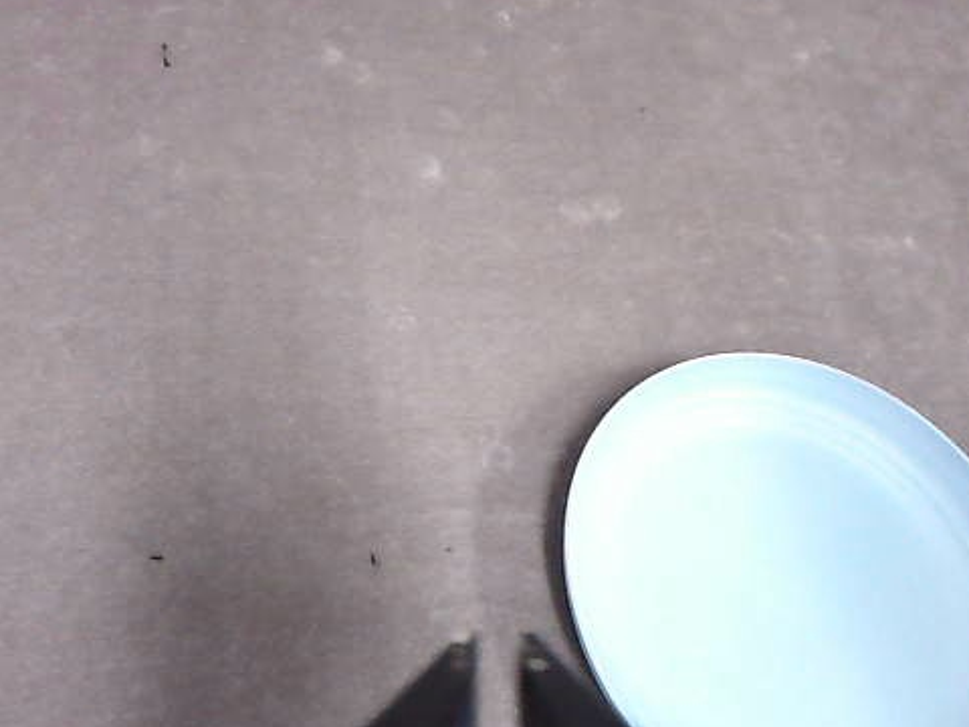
The gap from the gripper tips to the plate located at (808,590) is around 264mm.
